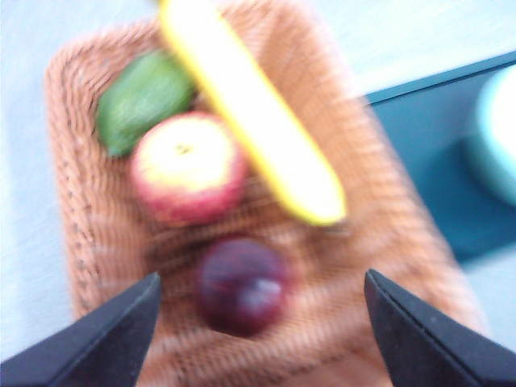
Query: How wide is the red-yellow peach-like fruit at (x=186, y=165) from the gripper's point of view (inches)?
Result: Approx. 2.5 inches
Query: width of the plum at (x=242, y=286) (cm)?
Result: Approx. 5.1 centimeters
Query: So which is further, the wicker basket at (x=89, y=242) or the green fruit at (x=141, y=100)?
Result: The green fruit
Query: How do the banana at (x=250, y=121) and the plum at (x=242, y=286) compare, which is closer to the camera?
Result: The plum
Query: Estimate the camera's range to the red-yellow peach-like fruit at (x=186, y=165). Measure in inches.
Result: Approx. 8.2 inches
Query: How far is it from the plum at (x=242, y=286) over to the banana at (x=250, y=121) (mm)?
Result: Approx. 112 millimeters
